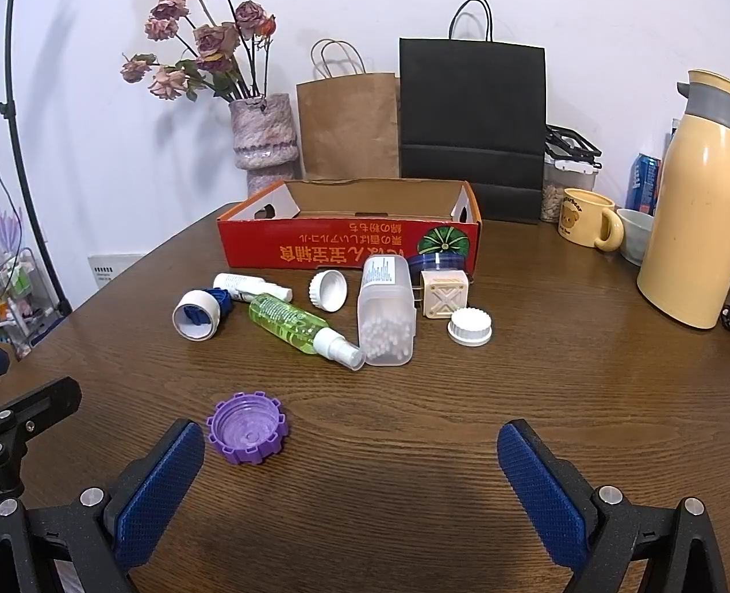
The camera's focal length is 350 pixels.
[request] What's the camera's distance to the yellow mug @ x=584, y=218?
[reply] Around 47.5 centimetres.
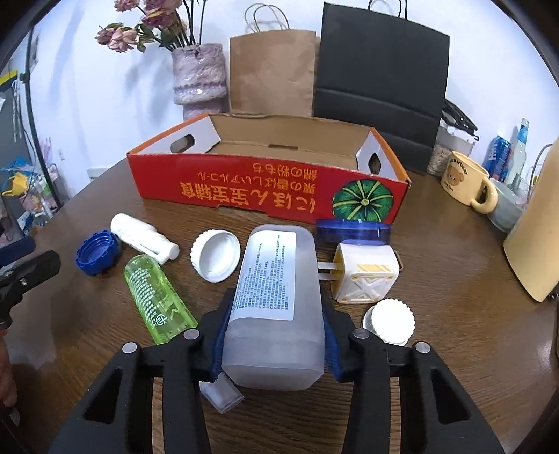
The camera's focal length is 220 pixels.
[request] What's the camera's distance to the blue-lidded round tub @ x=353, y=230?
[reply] Around 14.9 centimetres.
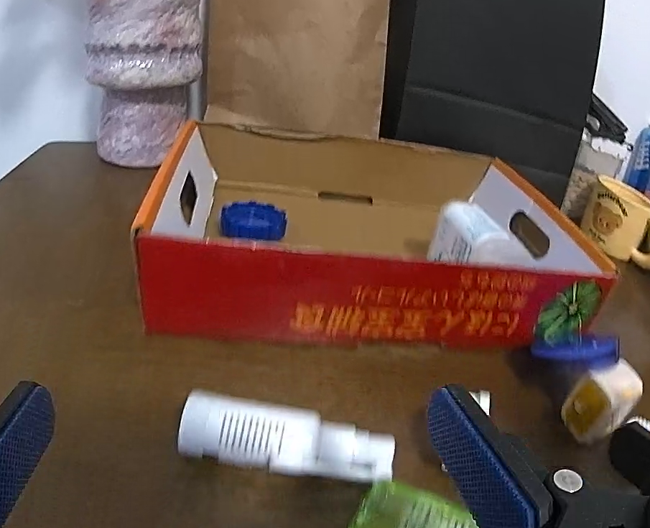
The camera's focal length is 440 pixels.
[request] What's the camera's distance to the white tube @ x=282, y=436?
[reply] Around 17.8 centimetres.
